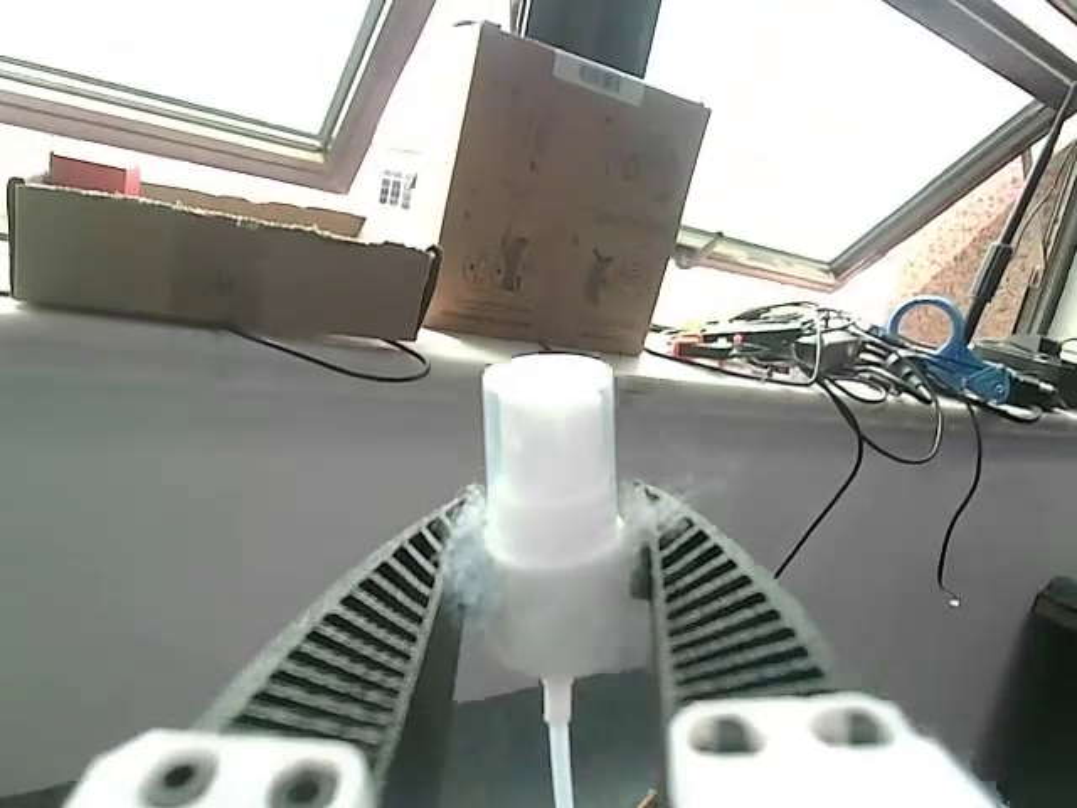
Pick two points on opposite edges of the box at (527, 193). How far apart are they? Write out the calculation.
True span ≈ 20.9 cm
Edge pixels: (426, 166), (674, 233)
Apparent span = √((674 − 426)² + (233 − 166)²) = 257 px
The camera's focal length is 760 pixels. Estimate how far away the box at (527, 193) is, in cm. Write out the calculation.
Distance from the camera = focal length × true span / apparent span = 760 × 20.9 / 257 = 61.8 cm
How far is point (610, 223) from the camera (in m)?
0.606
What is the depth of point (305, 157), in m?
0.969
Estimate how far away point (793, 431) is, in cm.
70.1
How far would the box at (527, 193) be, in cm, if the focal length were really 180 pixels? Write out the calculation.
Distance from the camera = focal length × true span / apparent span = 180 × 20.9 / 257 = 14.6 cm
